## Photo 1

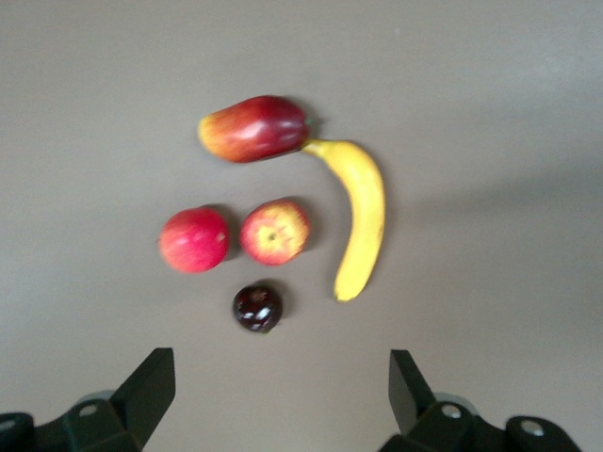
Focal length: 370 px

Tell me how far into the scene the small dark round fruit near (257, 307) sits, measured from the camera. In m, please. around 0.428 meters
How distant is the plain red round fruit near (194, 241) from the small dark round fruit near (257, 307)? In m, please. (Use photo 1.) around 0.105 meters
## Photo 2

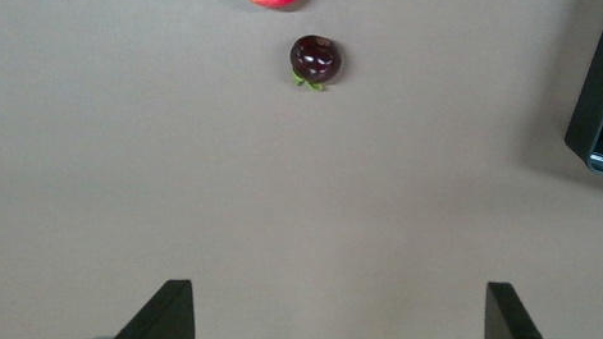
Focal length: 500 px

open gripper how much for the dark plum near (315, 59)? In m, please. around 0.061 meters
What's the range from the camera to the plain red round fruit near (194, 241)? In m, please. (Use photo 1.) around 0.401 meters
